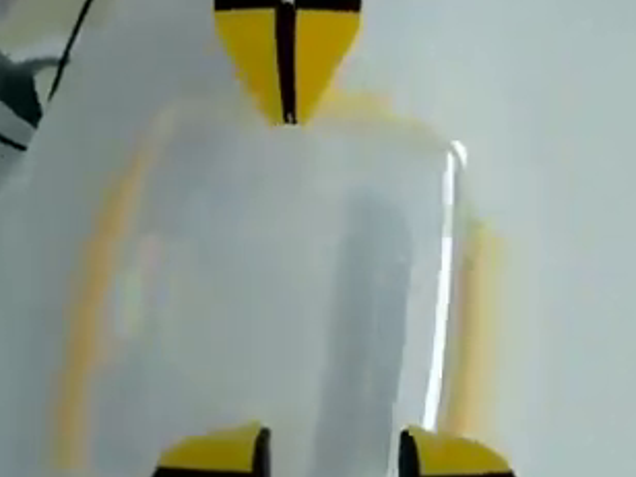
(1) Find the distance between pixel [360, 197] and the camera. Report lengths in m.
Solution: 0.229 meters
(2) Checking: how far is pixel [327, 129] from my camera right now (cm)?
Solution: 24.2 centimeters
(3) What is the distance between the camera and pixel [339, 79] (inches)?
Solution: 10.0 inches
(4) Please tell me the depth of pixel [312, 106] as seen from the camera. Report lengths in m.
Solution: 0.147 meters
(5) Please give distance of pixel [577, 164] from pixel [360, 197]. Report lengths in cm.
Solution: 15.2 centimeters
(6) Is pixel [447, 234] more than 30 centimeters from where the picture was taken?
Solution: nope
